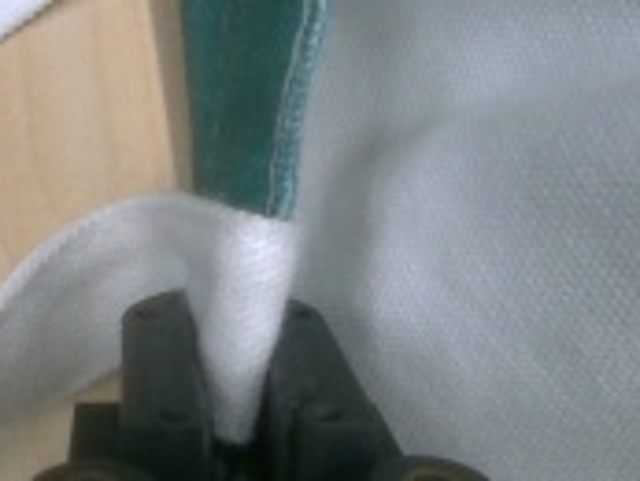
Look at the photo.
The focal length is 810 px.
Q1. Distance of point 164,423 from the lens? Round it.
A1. It's about 0.07 m away.

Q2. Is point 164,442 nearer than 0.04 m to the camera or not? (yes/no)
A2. no

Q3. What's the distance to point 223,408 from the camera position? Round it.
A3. Point 223,408 sits about 0.09 m away.

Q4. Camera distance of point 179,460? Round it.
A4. Around 0.07 m.

